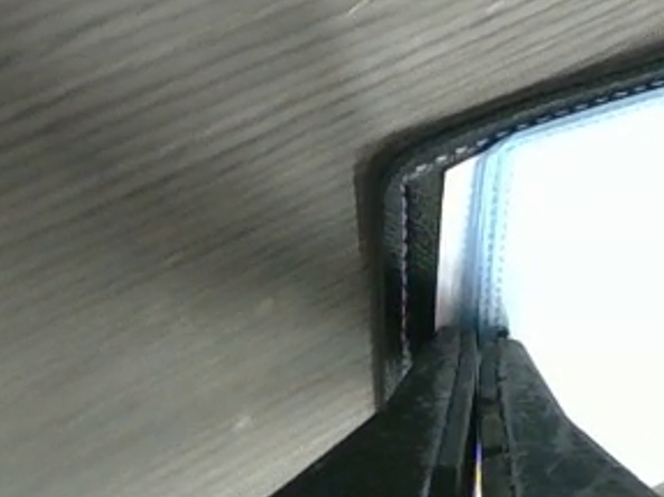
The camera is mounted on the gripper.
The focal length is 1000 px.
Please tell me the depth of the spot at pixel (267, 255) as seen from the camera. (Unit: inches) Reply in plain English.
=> The distance from the camera to the spot at pixel (267, 255) comes out to 4.8 inches.
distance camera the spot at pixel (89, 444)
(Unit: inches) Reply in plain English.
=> The depth of the spot at pixel (89, 444) is 5.2 inches.
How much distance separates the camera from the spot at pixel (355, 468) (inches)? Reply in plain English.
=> In camera coordinates, the spot at pixel (355, 468) has a depth of 3.6 inches.
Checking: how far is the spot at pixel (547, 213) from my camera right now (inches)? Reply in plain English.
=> Looking through the camera, the spot at pixel (547, 213) is about 5.4 inches away.
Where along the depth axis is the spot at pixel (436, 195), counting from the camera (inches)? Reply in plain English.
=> The spot at pixel (436, 195) is at a depth of 4.9 inches.
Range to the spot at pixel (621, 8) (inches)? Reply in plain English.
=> In camera coordinates, the spot at pixel (621, 8) has a depth of 4.8 inches.
